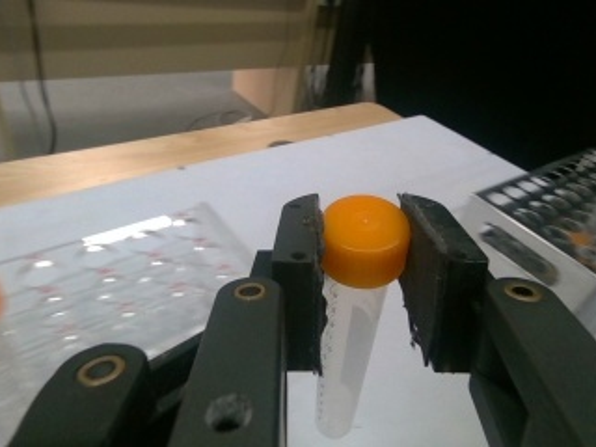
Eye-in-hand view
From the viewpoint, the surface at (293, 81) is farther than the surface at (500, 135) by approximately 72 cm.
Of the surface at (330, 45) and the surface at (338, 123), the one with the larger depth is the surface at (330, 45).
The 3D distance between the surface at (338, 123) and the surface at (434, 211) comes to 52 cm.
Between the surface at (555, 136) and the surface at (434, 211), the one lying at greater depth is the surface at (555, 136).
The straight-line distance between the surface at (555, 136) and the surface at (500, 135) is 16 cm.
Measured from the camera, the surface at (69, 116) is 182 cm away.
